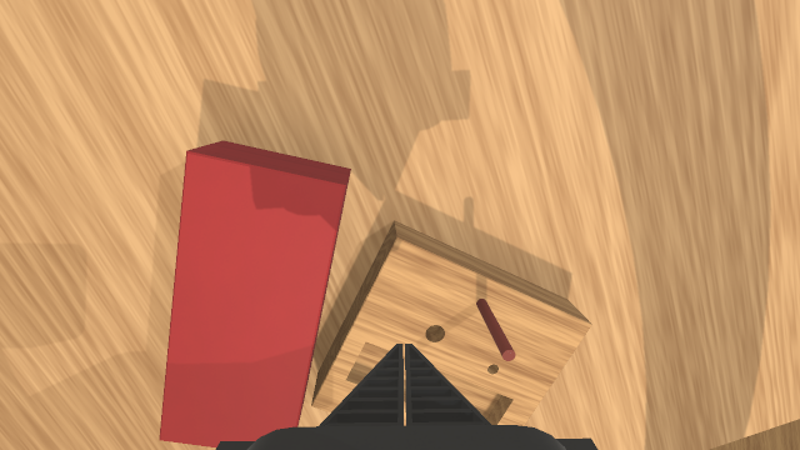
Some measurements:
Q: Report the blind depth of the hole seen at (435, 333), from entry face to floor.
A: 1.4cm
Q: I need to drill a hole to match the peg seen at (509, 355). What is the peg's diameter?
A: 0.5cm
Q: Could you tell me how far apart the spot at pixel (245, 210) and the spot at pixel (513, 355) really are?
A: 12.3cm
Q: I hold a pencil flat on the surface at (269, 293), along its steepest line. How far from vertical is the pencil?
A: 90°
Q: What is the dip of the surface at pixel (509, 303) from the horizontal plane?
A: 0°
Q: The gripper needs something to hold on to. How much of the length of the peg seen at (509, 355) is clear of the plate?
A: 4.4cm
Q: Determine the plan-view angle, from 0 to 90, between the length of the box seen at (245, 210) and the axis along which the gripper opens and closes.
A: 76°
